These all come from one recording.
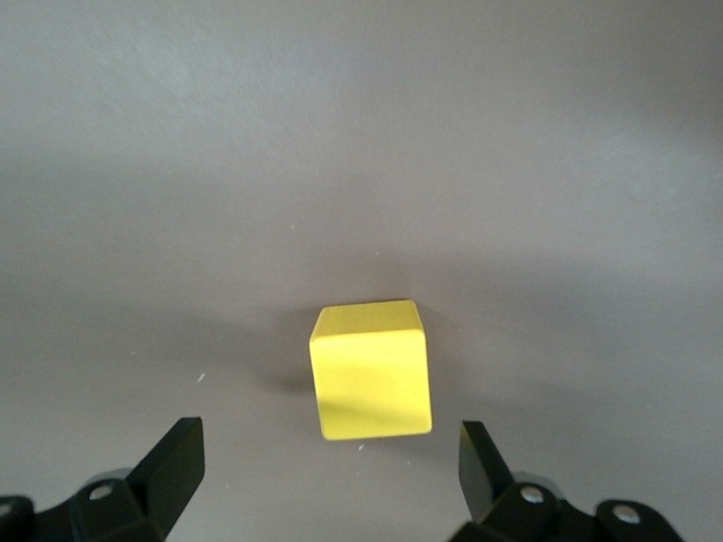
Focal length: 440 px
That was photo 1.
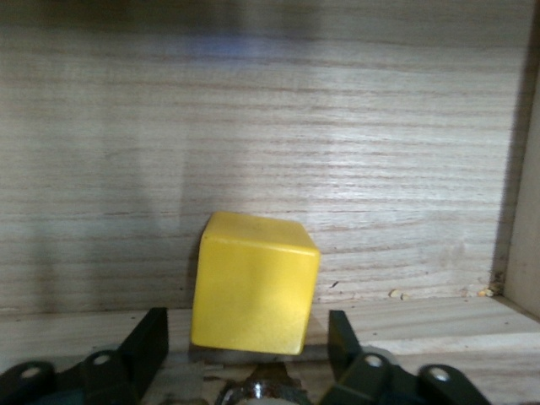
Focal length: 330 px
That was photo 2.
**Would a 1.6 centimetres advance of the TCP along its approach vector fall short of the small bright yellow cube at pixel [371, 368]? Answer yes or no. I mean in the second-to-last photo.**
Yes

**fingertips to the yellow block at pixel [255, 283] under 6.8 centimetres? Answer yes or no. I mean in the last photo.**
Yes

